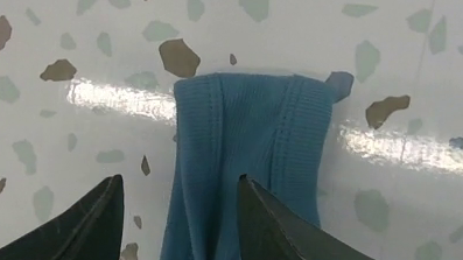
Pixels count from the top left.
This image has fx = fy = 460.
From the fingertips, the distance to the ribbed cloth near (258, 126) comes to 5.8 cm.
